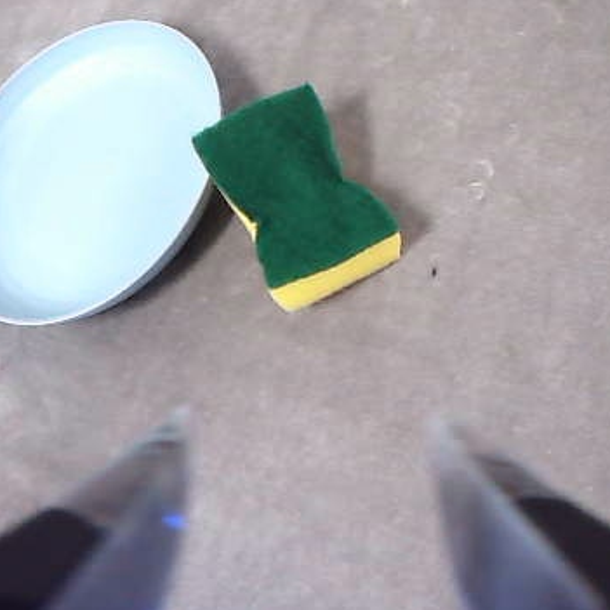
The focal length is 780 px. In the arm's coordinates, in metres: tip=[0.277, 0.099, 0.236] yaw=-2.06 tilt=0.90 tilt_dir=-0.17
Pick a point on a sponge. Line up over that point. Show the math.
Sponge: at (322, 233)
Going straight down, the gripper lands at: (517, 601)
Gap right in the picture ≈ -0.067 m
Gap up in the picture ≈ 0.158 m
Picture right, in the arm's axes = (cos(yaw), sin(yaw)) = (cos(-2.06), sin(-2.06)) = (-0.470, -0.883)
Picture up, in the arm's axes = (-sin(yaw), cos(yaw)) = (0.883, -0.470)
Move = gap right × picture right + gap up × picture up = -0.067 × (-0.470, -0.883) + 0.158 × (0.883, -0.470) = (0.171, -0.015) m
Target = tip + move = (0.277, 0.099) + (0.171, -0.015) = (0.448, 0.084) m
Distance to move = √(0.171² + (-0.015)²) = 0.172 m
Lined up to begin with (within 0.02 m)? 0.172 ≥ 0.02, so no
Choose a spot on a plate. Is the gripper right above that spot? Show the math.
Plate: at (79, 178)
Going straight down, the gripper lands at: (517, 601)
Gap right in the picture ≈ -0.236 m
Gap up in the picture ≈ 0.246 m
Picture right, in the arm's axes = (cos(yaw), sin(yaw)) = (cos(-2.06), sin(-2.06)) = (-0.470, -0.883)
Picture up, in the arm's axes = (-sin(yaw), cos(yaw)) = (0.883, -0.470)
Move = gap right × picture right + gap up × picture up = -0.236 × (-0.470, -0.883) + 0.246 × (0.883, -0.470) = (0.328, 0.093) m
Target = tip + move = (0.277, 0.099) + (0.328, 0.093) = (0.605, 0.192) m
Distance to move = √(0.328² + 0.093²) = 0.341 m
Lined up (within 0.02 m)? 0.341 ≥ 0.02, so no
